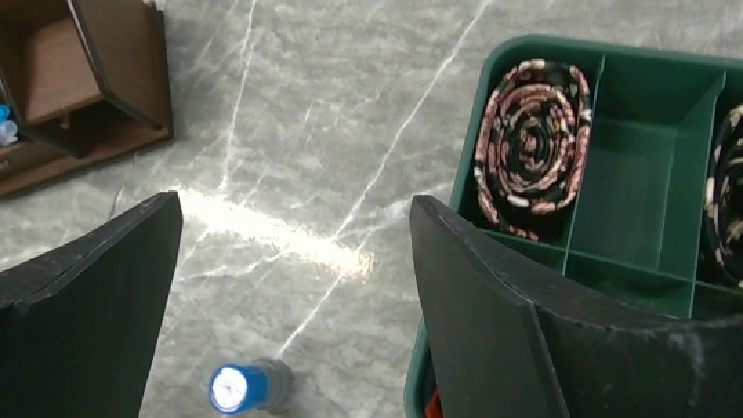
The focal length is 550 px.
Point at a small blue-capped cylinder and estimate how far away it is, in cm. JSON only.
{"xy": [235, 386], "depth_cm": 31.7}
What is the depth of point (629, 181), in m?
0.355
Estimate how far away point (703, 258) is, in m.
0.274
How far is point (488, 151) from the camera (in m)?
0.321
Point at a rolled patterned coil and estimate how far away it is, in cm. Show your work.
Position in the image: (536, 135)
Edges: (513, 232), (550, 62)
Apparent size = sqrt((550 - 513)^2 + (232 - 62)^2) = 174 px
Physical size ≈ 10.4 cm
Distance from the camera = focal length * physical size / apparent size = 550 * 10.4 / 174 = 32.9 cm
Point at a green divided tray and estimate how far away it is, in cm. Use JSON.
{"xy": [612, 184], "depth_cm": 35.7}
